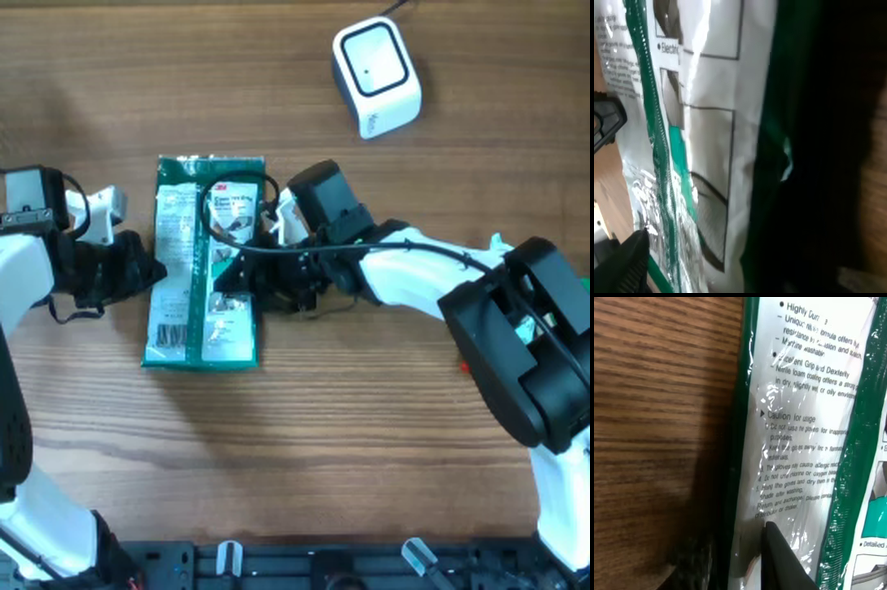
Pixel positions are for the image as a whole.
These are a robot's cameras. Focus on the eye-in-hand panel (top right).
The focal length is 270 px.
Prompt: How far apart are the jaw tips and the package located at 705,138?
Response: 51 mm

